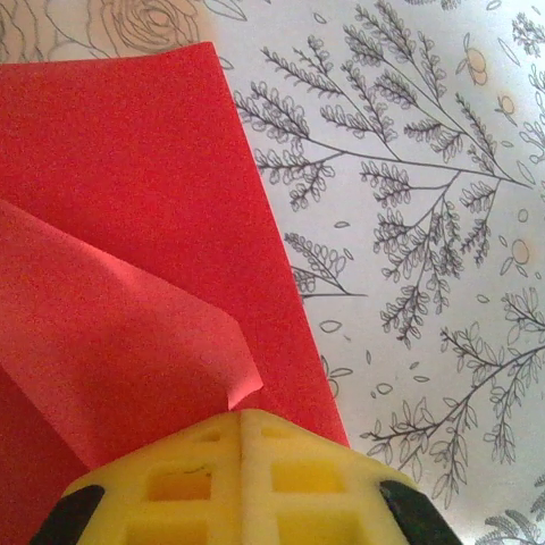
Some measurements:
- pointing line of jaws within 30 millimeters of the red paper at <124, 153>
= No.
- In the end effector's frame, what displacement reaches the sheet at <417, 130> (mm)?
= right 55, then up 52, then forward 74
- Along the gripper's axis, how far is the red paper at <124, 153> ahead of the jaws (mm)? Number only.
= 26
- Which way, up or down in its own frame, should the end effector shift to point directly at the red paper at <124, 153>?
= up
